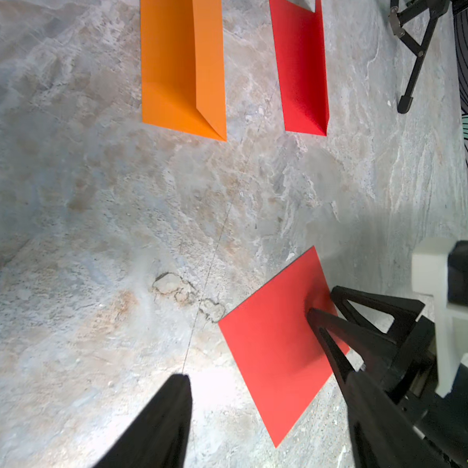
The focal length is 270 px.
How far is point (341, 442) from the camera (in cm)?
27.6
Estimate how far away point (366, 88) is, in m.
0.338
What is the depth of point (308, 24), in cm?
27.5
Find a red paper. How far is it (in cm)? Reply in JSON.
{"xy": [298, 24], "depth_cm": 26.6}
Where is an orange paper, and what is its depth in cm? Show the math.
Position in the image: (182, 24)
Opposite edges: (141, 68), (223, 66)
Apparent span = √((223 - 141)² + (68 - 66)²) = 82 px
Real span ≈ 5.9 cm
Distance = focal length × real span / apparent span = 270 × 5.9 / 82 = 19.4 cm
